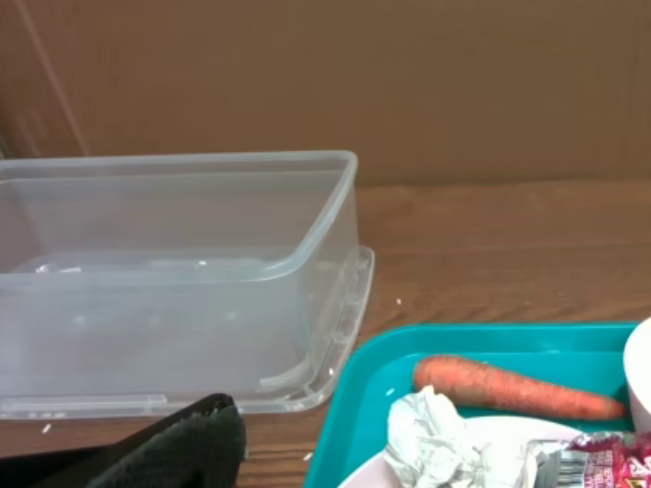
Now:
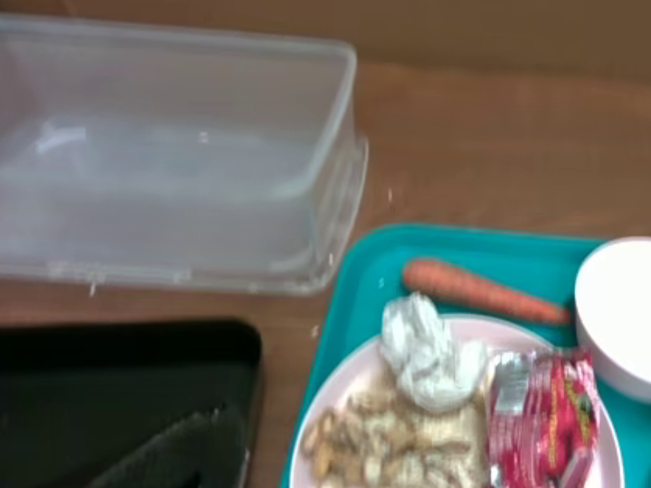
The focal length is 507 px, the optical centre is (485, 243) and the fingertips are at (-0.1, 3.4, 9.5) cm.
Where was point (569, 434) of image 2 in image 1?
out of view
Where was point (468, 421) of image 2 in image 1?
out of view
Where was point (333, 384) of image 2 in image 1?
out of view
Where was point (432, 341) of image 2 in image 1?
[452, 443]
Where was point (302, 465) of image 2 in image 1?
out of view
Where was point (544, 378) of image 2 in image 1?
[604, 478]
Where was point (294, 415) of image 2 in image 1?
out of view
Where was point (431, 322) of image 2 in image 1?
[448, 420]
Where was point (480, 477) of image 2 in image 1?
out of view
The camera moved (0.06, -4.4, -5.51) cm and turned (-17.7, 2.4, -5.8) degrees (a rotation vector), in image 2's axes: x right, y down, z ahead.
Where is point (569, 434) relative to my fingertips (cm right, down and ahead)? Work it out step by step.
Match in image 1: out of view, so can't triangulate
Depth ≈ 28.9 cm
Right of the camera = (x - centre x) × depth / focal length = (569 - 485) × 28.9 / 507 = 4.8 cm
Down from the camera = (y - centre y) × depth / focal length = (434 - 243) × 28.9 / 507 = 10.9 cm
From the fingertips = (right, down, depth) - fingertips = (4.8, 10.9, 28.9) - (-0.1, 3.4, 9.5) = (4.9, 7.5, 19.4) cm
Would closing now pinch that exact spot? no
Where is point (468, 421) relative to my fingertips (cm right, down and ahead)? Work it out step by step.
Match in image 1: out of view, so can't triangulate
Depth ≈ 30.5 cm
Right of the camera = (x - centre x) × depth / focal length = (468 - 485) × 30.5 / 507 = -1.0 cm
Down from the camera = (y - centre y) × depth / focal length = (421 - 243) × 30.5 / 507 = 10.7 cm
From the fingertips = (right, down, depth) - fingertips = (-1.0, 10.7, 30.5) - (-0.1, 3.4, 9.5) = (-0.9, 7.3, 21.0) cm
Would closing now pinch that exact spot? no
